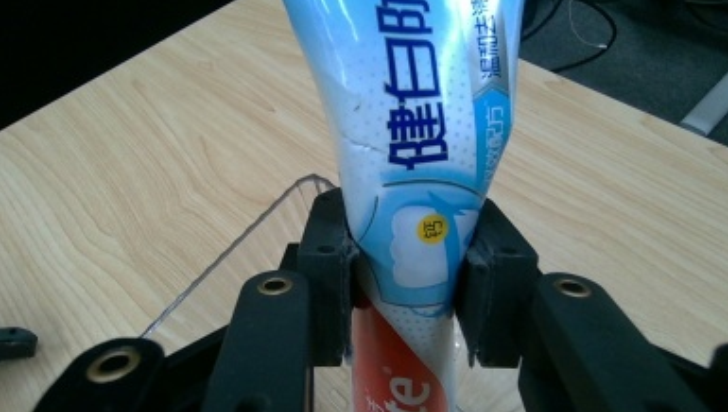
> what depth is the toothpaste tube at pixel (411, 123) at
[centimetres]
7.3 centimetres
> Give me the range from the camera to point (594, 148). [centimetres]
28.9 centimetres
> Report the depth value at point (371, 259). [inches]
3.2 inches
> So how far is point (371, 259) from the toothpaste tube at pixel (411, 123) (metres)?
0.028 metres
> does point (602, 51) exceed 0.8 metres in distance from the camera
yes
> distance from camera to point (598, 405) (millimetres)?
50 millimetres
